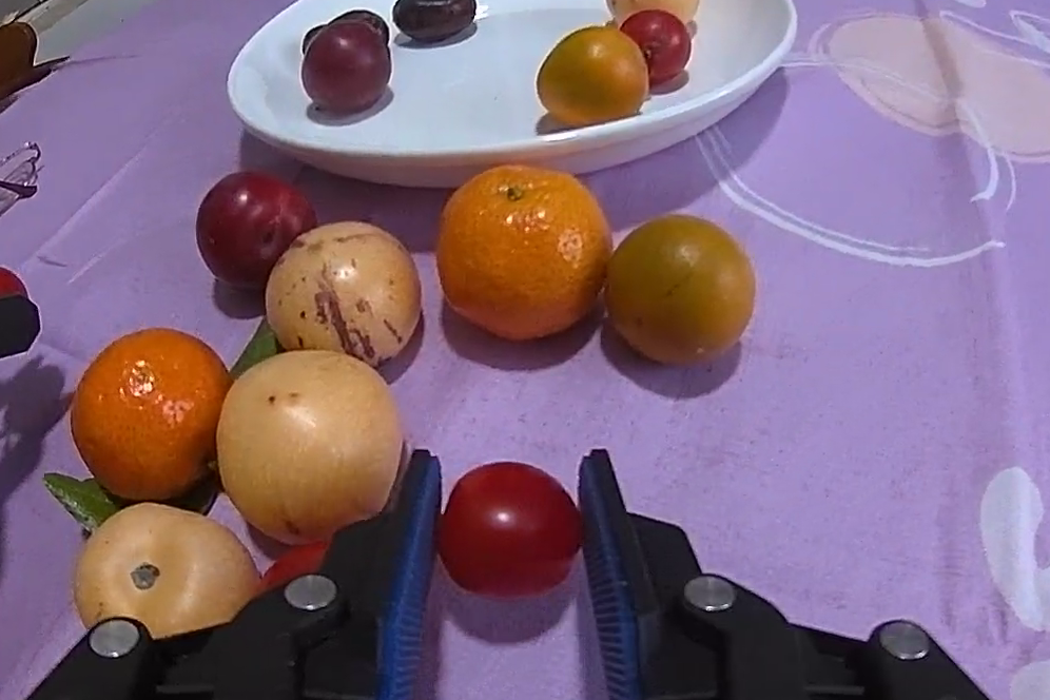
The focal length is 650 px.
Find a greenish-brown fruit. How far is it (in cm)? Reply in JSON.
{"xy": [681, 288], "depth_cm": 14.7}
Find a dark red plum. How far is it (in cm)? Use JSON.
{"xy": [254, 227], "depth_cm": 19.0}
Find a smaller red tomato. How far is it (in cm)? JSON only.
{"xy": [509, 527], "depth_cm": 11.0}
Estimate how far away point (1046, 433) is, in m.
0.133
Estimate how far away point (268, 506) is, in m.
0.130
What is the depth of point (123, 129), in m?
0.336
